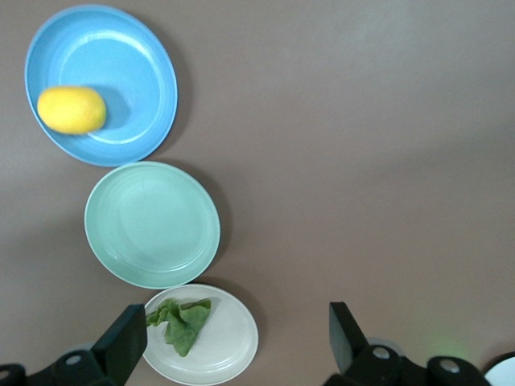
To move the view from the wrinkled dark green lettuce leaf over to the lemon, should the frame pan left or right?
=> left
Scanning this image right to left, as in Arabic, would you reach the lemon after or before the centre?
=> after
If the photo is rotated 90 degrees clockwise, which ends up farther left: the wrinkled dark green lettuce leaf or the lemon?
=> the wrinkled dark green lettuce leaf
